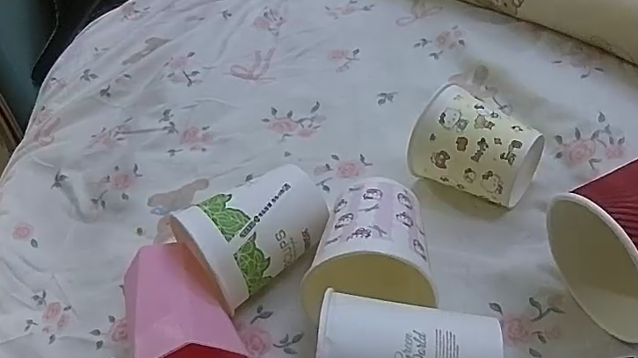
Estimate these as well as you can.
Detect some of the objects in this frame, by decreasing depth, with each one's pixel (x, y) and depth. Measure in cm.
1. white paper cup: [460, 139], 32.5 cm
2. white paper cup: [245, 235], 29.1 cm
3. white paper cup: [373, 243], 25.7 cm

